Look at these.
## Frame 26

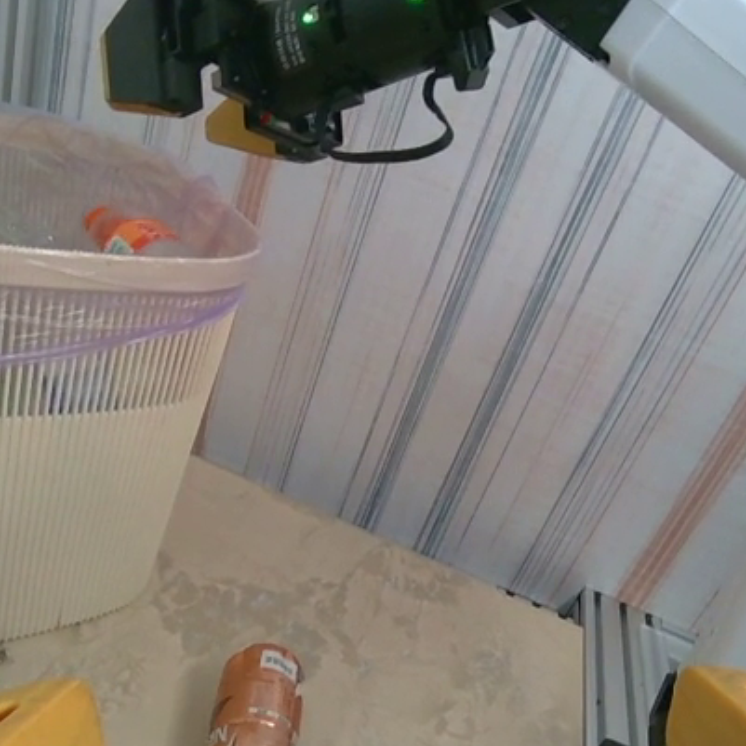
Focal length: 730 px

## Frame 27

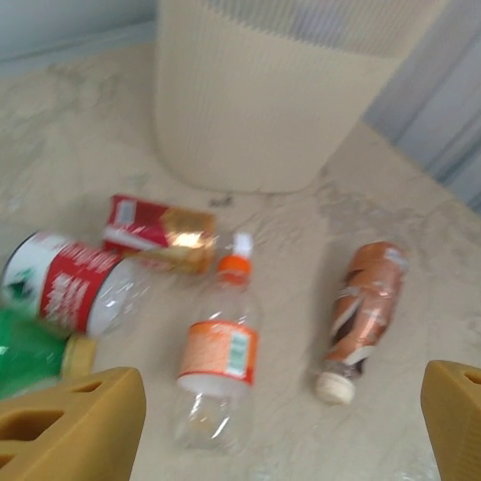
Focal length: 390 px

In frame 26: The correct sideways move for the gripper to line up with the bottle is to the left.
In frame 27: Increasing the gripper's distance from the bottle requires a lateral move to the right.
